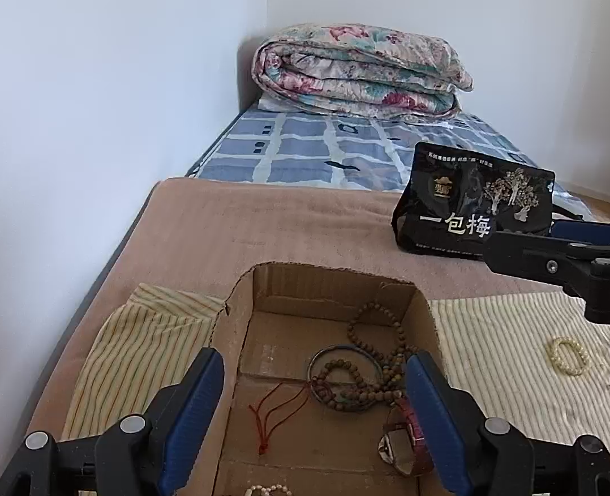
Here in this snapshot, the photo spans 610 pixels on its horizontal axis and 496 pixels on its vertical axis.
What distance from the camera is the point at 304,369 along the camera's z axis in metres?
0.298

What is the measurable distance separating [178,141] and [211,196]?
0.184 m

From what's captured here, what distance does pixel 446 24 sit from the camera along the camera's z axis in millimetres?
1280

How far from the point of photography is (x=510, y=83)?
140.2cm

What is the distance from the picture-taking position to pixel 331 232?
0.502 m

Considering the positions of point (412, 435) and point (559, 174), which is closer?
point (412, 435)

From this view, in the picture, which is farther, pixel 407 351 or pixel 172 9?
pixel 172 9

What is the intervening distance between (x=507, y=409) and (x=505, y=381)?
0.035 metres

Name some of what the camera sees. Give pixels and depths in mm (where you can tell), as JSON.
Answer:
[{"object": "open cardboard box", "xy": [231, 316], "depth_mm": 288}, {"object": "pale bead bracelet", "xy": [567, 356]}, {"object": "red-strapped watch", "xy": [403, 435]}, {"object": "red cord", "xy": [263, 447]}, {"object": "black snack bag", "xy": [472, 206], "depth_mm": 440}, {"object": "folded floral quilt", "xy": [355, 73], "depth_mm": 1044}]

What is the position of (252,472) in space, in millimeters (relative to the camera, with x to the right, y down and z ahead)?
(-40, 165, 218)

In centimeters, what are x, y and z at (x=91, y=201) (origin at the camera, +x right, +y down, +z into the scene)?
(-26.6, -6.1, 37.5)

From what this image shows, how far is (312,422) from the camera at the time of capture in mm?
258

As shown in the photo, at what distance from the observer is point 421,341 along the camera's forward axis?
0.290 meters

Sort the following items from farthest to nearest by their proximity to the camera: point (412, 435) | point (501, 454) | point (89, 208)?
point (89, 208), point (412, 435), point (501, 454)

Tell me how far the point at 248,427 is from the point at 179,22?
66.3 cm

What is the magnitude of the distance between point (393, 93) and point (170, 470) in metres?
1.209

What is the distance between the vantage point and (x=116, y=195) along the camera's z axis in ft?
1.429

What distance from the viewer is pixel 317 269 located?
0.326m
